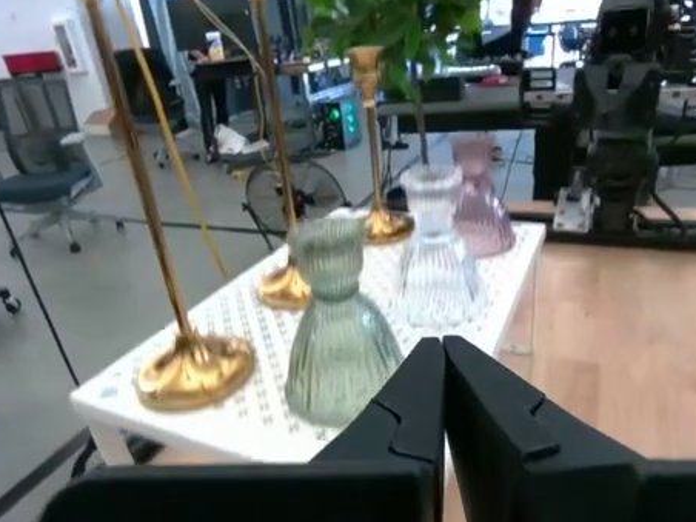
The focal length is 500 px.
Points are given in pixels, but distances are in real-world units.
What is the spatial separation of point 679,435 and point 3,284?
331.8 centimetres

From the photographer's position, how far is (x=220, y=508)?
1.44 inches

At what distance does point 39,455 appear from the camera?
1.674m

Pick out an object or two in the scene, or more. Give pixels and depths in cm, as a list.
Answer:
- green holder (336, 319): 24.4 cm

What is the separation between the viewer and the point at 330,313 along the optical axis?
245mm

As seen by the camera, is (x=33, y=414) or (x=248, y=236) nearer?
(x=33, y=414)

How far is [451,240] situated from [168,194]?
4.156 metres

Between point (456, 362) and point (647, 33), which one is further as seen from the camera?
point (647, 33)

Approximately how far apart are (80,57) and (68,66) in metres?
0.155

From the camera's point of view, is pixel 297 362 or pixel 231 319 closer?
pixel 297 362

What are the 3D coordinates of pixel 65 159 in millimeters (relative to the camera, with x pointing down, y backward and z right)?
(-674, -3467, -1866)

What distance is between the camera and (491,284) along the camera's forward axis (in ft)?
1.163

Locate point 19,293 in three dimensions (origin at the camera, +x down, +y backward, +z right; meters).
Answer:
(0.174, -2.806, -1.752)

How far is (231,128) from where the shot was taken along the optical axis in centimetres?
479.2

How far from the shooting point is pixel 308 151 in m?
4.478

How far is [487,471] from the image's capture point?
6.9cm

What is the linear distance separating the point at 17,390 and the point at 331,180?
5.399ft

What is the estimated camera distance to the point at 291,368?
257 mm
